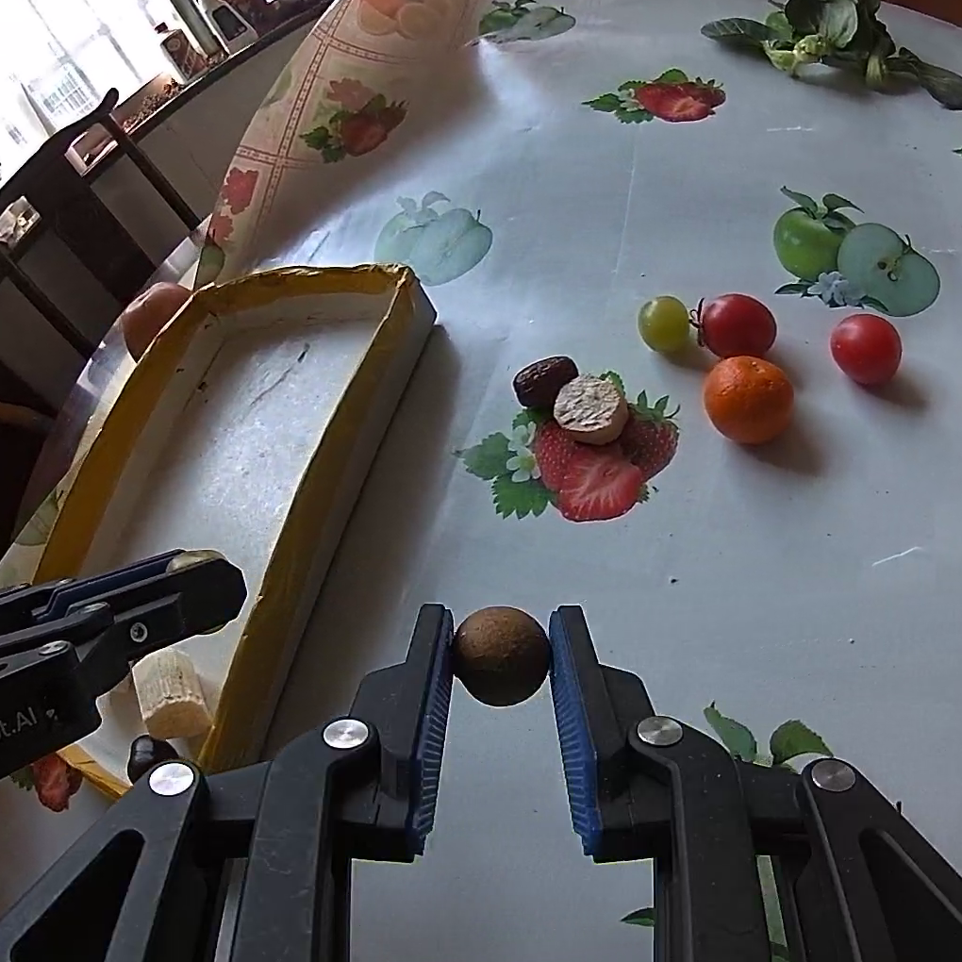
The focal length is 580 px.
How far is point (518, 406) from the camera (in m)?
0.266
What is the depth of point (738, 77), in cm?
31.3
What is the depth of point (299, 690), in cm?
22.2
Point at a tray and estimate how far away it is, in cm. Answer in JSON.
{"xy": [237, 442], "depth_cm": 31.9}
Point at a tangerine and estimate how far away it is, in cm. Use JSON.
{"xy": [745, 396], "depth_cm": 20.0}
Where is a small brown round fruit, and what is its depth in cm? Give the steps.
Location: (499, 651)
Endpoints: (465, 619), (535, 690)
Span in pixels = sqrt((535 - 465)**2 + (690 - 619)**2) = 100 px
Physical span ~ 2.2 cm
Distance = focal length * physical span / span in pixels = 580 * 2.2 / 100 = 12.8 cm
